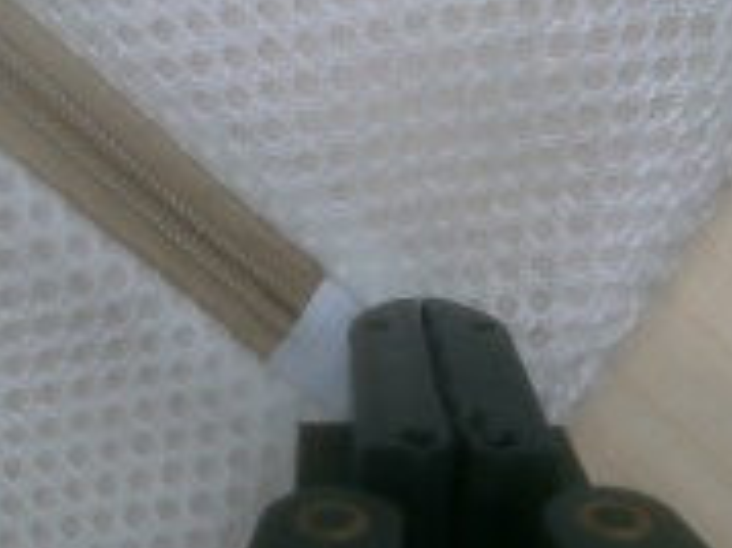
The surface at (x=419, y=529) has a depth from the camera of 0.066 metres.
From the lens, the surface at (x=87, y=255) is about 0.103 metres away.
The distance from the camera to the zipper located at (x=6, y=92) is 0.110 metres.
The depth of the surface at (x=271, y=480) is 0.093 metres.
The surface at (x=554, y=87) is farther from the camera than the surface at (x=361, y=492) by 0.029 metres.
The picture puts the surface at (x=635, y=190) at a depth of 0.098 metres.
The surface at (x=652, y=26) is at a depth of 0.094 metres.
